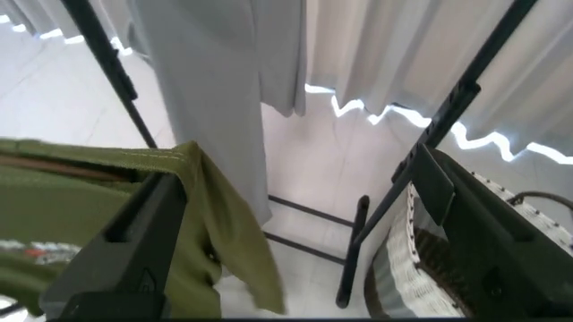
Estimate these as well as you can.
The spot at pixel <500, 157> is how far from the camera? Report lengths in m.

1.284 meters

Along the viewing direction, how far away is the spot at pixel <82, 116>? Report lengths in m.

1.319 meters

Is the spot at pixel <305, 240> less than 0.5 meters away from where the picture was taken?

No

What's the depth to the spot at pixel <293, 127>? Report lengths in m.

1.328 meters

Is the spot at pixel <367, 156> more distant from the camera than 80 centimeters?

Yes

